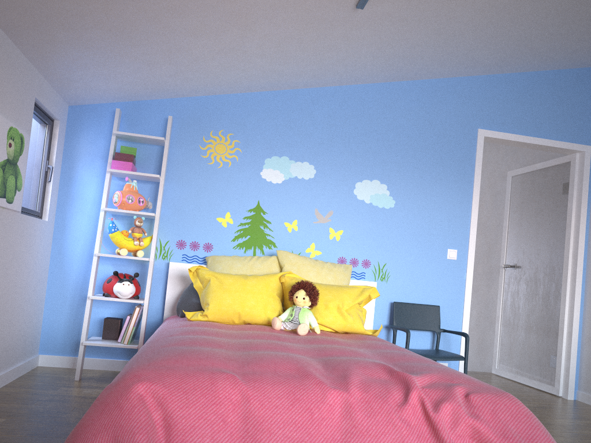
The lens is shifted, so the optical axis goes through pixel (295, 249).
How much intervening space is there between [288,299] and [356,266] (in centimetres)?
100

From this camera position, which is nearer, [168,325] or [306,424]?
[306,424]

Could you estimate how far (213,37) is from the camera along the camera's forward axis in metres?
2.85

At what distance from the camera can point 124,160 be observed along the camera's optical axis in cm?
349

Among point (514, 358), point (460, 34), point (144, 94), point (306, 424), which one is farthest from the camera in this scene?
point (514, 358)

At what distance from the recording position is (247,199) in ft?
12.6

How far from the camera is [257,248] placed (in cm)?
383

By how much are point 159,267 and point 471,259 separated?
2.44 metres

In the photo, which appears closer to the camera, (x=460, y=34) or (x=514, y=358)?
(x=460, y=34)

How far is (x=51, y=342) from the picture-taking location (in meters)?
3.57

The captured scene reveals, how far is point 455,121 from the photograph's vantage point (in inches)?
162

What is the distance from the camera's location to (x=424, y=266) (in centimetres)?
404

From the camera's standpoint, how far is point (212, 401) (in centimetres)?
166

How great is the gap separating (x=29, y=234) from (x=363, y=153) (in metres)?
2.42

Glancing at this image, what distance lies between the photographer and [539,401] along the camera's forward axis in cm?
402

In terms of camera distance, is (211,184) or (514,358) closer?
(211,184)

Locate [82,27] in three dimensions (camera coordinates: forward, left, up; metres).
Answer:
(2.55, 1.06, 1.11)

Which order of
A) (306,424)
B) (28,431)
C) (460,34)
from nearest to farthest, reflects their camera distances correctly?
(306,424) < (28,431) < (460,34)

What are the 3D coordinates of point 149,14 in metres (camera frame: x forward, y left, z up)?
(2.51, 0.72, 1.15)

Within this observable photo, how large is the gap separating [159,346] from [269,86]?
2.30 meters

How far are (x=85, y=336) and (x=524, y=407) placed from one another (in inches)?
103

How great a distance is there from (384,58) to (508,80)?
1.35 metres

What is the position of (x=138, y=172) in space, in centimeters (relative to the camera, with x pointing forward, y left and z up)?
(348, 107, 52)
